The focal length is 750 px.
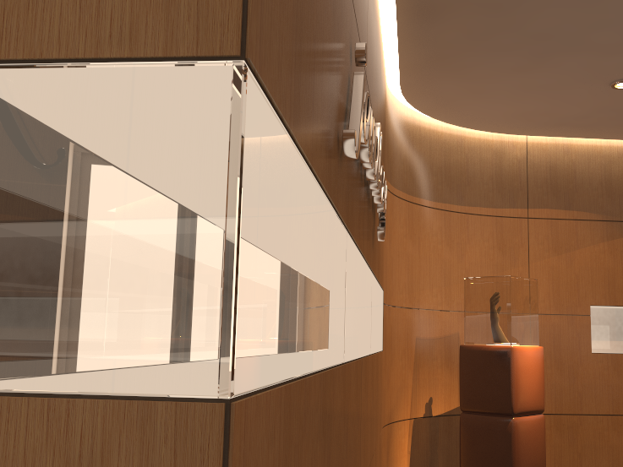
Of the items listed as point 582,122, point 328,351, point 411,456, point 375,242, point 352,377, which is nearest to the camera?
point 328,351

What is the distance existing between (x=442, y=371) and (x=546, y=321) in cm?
108

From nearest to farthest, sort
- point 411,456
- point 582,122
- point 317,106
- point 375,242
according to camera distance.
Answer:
1. point 317,106
2. point 375,242
3. point 411,456
4. point 582,122

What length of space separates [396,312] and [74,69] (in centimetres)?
477

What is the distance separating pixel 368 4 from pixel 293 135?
210cm

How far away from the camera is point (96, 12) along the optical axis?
94cm

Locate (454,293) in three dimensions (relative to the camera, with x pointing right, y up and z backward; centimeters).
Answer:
(118, -50, -616)

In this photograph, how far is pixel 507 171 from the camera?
650 cm

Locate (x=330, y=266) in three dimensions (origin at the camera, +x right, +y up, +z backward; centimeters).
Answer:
(5, -8, -187)

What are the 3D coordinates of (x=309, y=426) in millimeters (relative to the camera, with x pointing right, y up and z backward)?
(-3, -379, -1473)

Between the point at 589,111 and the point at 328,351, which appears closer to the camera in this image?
the point at 328,351

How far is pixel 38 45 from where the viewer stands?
3.08 ft

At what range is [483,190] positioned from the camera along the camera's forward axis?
6.42 m

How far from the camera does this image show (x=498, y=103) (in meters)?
5.61

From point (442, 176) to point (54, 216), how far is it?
5509 millimetres

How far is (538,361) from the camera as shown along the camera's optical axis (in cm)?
546

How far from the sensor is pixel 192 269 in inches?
34.6

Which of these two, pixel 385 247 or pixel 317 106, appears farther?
pixel 385 247

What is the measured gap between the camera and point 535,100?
5523mm

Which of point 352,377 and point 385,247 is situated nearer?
point 352,377

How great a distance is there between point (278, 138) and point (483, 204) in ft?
18.0

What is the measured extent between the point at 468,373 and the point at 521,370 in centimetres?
38

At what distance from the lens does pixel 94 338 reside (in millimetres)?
883
